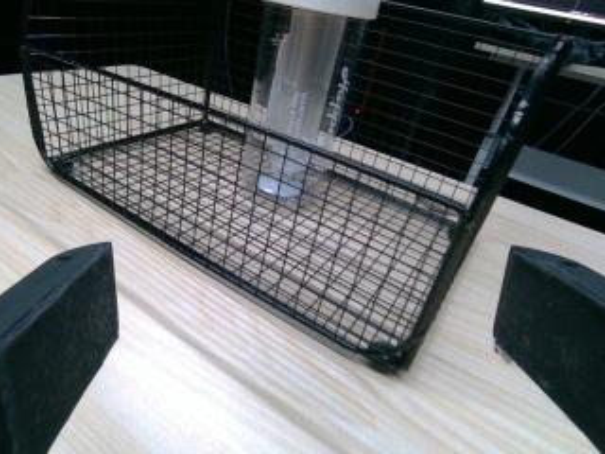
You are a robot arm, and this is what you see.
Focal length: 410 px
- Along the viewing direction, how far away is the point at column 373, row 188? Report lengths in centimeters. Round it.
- 41 cm
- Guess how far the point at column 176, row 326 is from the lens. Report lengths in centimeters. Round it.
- 22 cm
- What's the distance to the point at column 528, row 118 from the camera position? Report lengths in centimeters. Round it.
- 16 cm
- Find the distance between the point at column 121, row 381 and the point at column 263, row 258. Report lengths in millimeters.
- 121 mm
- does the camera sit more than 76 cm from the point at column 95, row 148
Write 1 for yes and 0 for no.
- 0
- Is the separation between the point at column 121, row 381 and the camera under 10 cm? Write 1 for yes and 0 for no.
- 0
